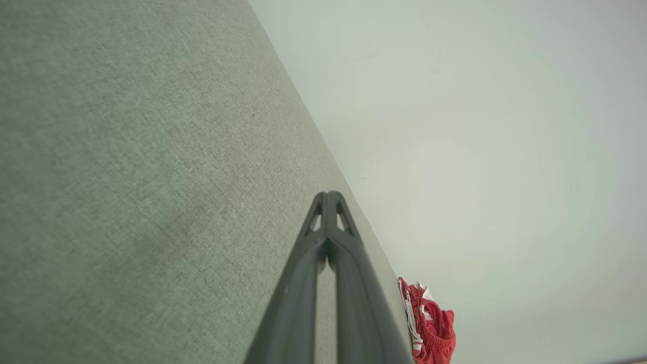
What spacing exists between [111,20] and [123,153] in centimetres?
8.4

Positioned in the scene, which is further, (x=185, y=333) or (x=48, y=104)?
(x=185, y=333)

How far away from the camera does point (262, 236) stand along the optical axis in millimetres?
200

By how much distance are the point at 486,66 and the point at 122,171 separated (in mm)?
599

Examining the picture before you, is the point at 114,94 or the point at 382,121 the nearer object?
the point at 114,94

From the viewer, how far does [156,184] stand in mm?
134

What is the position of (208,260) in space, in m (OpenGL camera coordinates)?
(-0.067, -0.052, -0.149)

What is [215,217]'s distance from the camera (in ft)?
0.536

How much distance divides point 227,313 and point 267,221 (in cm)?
7.9

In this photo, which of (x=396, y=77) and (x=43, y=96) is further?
(x=396, y=77)

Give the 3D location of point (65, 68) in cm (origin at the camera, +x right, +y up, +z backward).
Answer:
(-11.7, 4.9, -10.8)

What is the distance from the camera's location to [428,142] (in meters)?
0.557

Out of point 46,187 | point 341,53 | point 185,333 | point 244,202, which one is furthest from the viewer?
point 341,53

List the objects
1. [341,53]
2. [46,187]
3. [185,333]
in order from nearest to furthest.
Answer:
[46,187]
[185,333]
[341,53]

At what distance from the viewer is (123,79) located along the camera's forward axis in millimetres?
134

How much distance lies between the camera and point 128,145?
125mm

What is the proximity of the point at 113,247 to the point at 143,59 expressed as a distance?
0.379 feet

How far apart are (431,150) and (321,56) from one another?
32.2 centimetres

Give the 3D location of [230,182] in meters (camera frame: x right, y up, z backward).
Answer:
(-0.068, -0.006, -0.188)

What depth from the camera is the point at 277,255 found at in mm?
210

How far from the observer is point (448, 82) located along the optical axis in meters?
0.494

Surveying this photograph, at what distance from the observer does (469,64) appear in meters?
0.477

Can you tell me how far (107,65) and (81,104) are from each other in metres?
0.031
